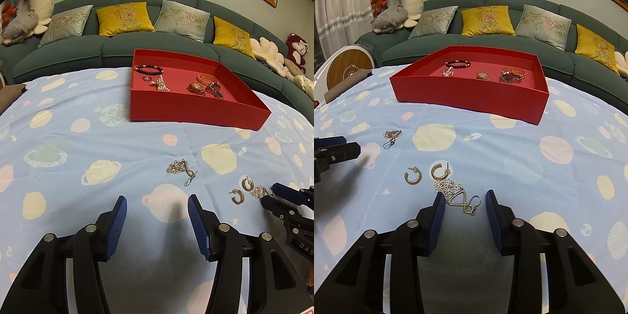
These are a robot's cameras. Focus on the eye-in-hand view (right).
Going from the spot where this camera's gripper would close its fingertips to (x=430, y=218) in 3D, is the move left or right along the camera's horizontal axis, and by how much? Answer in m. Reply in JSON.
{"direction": "left", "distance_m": 0.020}

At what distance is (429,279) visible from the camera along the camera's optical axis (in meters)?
0.082

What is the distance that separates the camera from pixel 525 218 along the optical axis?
0.113m

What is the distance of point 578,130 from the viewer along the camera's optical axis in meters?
0.181

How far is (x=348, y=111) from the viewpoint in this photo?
23.7 centimetres

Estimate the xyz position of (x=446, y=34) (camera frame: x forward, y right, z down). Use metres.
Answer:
(0.864, -0.182, -0.963)

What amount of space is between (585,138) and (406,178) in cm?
23.9

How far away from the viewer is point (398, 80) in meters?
0.191

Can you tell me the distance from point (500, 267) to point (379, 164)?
0.527 ft

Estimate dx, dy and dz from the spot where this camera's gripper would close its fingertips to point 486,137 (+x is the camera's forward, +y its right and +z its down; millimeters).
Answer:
(40, 22, -58)

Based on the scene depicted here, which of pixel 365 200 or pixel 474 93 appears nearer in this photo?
pixel 365 200

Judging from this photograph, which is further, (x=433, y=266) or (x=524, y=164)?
(x=524, y=164)

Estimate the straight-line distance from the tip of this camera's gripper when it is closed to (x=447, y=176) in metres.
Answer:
0.027

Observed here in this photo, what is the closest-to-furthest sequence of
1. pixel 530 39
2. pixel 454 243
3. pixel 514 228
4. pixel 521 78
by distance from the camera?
pixel 514 228
pixel 454 243
pixel 521 78
pixel 530 39

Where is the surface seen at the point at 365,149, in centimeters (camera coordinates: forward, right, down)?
(16.4, -14.2, -1.0)

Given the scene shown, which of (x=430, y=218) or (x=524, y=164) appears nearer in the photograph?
(x=430, y=218)

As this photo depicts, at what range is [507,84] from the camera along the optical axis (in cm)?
15.5

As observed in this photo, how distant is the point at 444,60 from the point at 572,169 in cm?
37.5

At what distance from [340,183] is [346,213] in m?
0.047

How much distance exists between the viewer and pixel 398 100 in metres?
0.230

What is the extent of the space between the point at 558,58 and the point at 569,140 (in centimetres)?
77.5

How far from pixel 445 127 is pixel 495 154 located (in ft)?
0.237

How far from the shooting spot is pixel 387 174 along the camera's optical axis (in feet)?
0.462

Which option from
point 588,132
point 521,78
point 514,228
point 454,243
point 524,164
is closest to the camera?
point 514,228

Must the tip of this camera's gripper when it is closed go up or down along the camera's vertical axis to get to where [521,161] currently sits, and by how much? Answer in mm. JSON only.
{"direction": "up", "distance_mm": 31}

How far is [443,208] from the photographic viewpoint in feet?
0.368

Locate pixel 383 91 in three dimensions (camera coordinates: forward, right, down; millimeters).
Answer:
(272, -197, -151)
